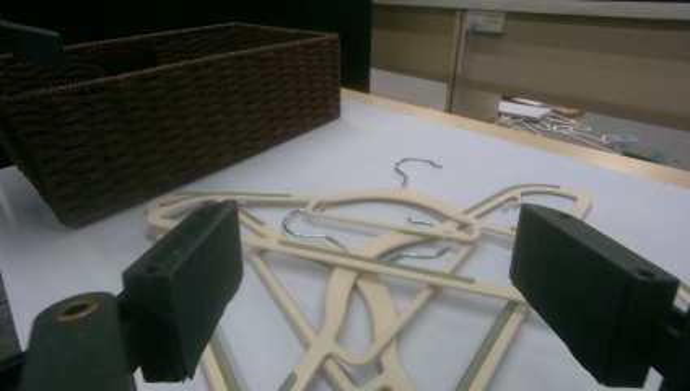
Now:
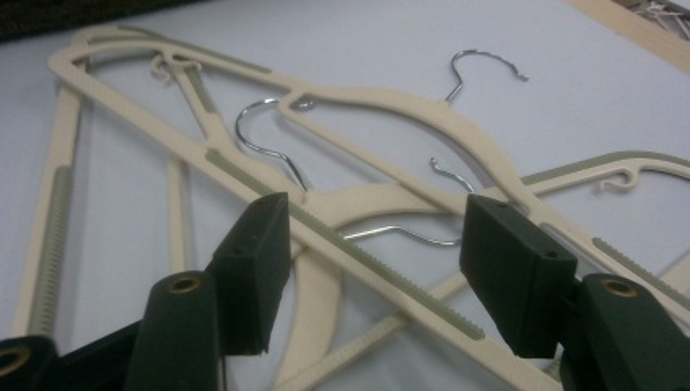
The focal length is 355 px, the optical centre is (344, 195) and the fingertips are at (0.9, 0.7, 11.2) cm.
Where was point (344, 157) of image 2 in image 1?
[357, 227]
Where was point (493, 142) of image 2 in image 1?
[438, 200]
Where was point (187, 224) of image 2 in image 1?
[282, 287]
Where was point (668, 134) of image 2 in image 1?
[526, 174]
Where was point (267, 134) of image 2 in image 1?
[304, 229]
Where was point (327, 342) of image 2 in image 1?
[394, 312]
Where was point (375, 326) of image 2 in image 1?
[416, 299]
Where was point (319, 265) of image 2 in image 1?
[370, 281]
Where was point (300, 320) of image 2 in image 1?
[373, 307]
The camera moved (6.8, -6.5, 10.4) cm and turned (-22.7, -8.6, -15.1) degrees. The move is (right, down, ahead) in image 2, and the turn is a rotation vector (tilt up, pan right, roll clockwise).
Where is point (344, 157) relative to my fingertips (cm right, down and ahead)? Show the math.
In image 1: (357, 227)
Lens distortion: small
Without the rotation = (357, 227) rotated by (22.7, 8.6, 15.1) degrees = (423, 93)
Parallax in x = 423 − 344 = 79 px
Pixels from centre = 423 − 344 = 79 px
Depth = (focal length × move right − pixels from centre × move ahead) ÷ parallax = (355 × 6.8 − 79 × 10.4) ÷ 79 = (2414 − 821.6) ÷ 79 = 1592.4 ÷ 79 = 20.2 cm
Right of the camera = (x − centre x) × depth ÷ focal length = (344 − 344) × 20.2 ÷ 355 = 0.0 cm
Down from the camera = (y − centre y) × depth ÷ focal length = (157 − 195) × 20.2 ÷ 355 = -2.2 cm
From the fingertips = (right, down, depth) − fingertips = (0.0, -2.2, 20.2) − (0.9, 0.7, 11.2) = (-0.9, -2.9, 9.0) cm
Is that point where the fingertips would close? no
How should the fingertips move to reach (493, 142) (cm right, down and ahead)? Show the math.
In image 1: (438, 200)
Lens distortion: small
Without the rotation = (438, 200) rotated by (22.7, 8.6, 15.1) degrees = (521, 86)
Parallax in y = 86 − 142 = -56 px
Pixels from centre = 86 − 195 = -109 px
Depth = (focal length × move down − pixels from centre × move ahead) ÷ parallax = (355 × (-6.5) − (-109) × 10.4) ÷ (-56) = (-2307.5 − (-1133.6)) ÷ (-56) = -1173.9 ÷ (-56) = 21.0 cm
Right of the camera = (x − centre x) × depth ÷ focal length = (493 − 344) × 21.0 ÷ 355 = 8.8 cm
Down from the camera = (y − centre y) × depth ÷ focal length = (142 − 195) × 21.0 ÷ 355 = -3.1 cm
From the fingertips = (right, down, depth) − fingertips = (8.8, -3.1, 21.0) − (0.9, 0.7, 11.2) = (7.9, -3.8, 9.8) cm
Is that point where the fingertips would close? no
